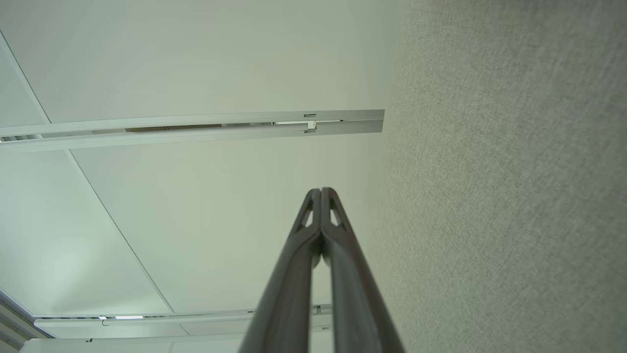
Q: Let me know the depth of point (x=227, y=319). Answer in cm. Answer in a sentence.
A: Point (x=227, y=319) is at a depth of 130.4 centimetres.
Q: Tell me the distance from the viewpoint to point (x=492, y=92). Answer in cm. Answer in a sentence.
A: The depth at point (x=492, y=92) is 16.1 centimetres.
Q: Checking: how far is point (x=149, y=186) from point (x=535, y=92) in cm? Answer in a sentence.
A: Measured point to point, point (x=149, y=186) and point (x=535, y=92) are 97.8 centimetres apart.
